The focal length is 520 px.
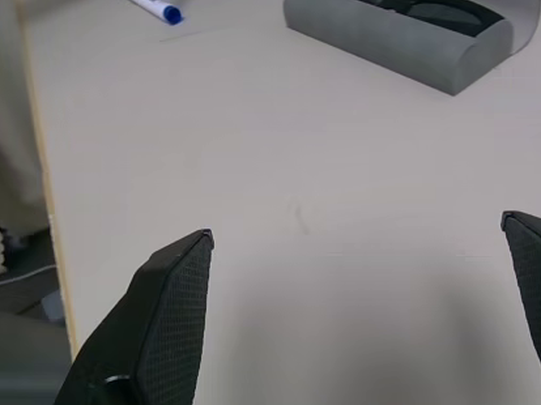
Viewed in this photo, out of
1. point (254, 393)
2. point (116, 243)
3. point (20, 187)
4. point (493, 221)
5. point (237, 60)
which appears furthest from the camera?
point (20, 187)

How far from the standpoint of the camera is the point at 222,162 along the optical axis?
0.942ft

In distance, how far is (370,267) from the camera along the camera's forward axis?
21.6 cm

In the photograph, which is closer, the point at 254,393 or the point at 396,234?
the point at 254,393

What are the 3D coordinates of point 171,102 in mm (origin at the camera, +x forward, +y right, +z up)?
(343, -63, 65)

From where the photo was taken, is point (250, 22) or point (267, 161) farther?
point (250, 22)

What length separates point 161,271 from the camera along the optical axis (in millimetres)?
104

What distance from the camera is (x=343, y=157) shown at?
0.271m

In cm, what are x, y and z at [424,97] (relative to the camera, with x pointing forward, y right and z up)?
(29.4, 9.0, 6.2)

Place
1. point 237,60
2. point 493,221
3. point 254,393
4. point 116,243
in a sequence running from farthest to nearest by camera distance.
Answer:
1. point 237,60
2. point 116,243
3. point 493,221
4. point 254,393

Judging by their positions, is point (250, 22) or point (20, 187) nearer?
point (250, 22)

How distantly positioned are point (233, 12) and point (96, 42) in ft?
0.372

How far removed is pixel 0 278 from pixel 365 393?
136.3cm

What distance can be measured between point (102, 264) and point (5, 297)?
1.197 metres

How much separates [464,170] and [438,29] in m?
0.096

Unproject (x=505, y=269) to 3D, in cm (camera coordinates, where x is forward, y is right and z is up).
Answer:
(20.0, 9.5, -2.7)

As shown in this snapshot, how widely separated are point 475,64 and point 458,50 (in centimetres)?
1.8

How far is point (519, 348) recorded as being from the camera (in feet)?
0.577

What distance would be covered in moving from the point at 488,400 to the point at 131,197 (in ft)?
0.654

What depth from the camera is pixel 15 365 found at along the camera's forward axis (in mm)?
430

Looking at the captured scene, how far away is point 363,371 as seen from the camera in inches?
7.20

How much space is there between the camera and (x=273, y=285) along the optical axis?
0.721 feet

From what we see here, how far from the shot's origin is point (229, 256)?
23.7 cm
